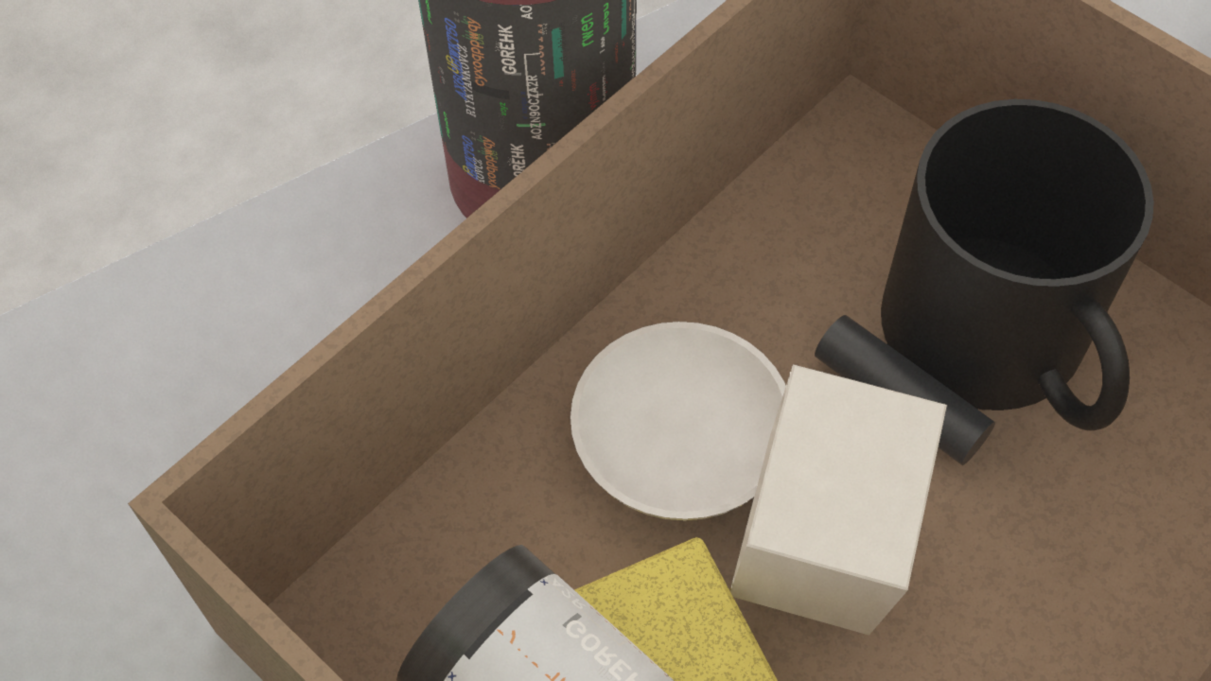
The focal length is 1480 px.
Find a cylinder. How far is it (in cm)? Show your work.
Pixel: (903, 375)
Edges: (826, 333), (981, 445)
Size in pixels = sqrt((981 - 826)^2 + (445 - 333)^2) = 191 px
Physical size: about 7.8 cm
Distance from the camera = focal length * physical size / size in pixels = 1480 * 7.8 / 191 = 60.4 cm
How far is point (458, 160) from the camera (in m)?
0.645
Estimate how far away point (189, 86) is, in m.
1.026
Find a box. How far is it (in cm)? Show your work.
Pixel: (839, 500)
Edges: (759, 481), (921, 523)
Size in pixels = sqrt((921 - 759)^2 + (523 - 481)^2) = 167 px
Physical size: about 5.6 cm
Distance from the camera = focal length * physical size / size in pixels = 1480 * 5.6 / 167 = 49.6 cm
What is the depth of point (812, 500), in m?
0.498
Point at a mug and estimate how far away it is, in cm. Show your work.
Pixel: (1026, 222)
Edges: (992, 409), (1053, 103)
Size in pixels = sqrt((1053 - 992)^2 + (409 - 103)^2) = 312 px
Physical size: about 12.8 cm
Distance from the camera = focal length * physical size / size in pixels = 1480 * 12.8 / 312 = 60.7 cm
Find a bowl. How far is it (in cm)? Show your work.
Pixel: (676, 419)
Edges: (645, 513), (698, 323)
Size in pixels = sqrt((698 - 645)^2 + (513 - 323)^2) = 197 px
Physical size: about 8.5 cm
Distance from the camera = focal length * physical size / size in pixels = 1480 * 8.5 / 197 = 63.9 cm
